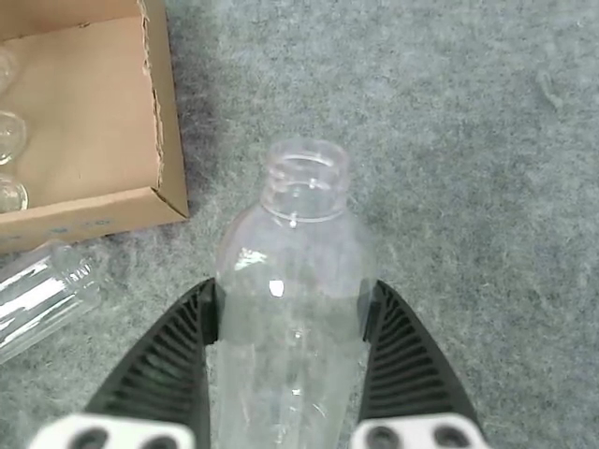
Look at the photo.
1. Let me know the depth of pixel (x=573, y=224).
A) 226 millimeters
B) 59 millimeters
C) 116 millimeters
A)
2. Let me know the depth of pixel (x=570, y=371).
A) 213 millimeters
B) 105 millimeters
A)
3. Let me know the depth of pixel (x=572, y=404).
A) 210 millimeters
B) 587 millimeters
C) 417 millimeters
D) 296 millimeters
A)
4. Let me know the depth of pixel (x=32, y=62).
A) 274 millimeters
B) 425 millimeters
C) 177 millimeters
A)
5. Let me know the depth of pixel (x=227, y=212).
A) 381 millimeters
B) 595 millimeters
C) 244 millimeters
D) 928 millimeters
C)
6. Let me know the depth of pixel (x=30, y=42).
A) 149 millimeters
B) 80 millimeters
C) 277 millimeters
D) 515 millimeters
C)
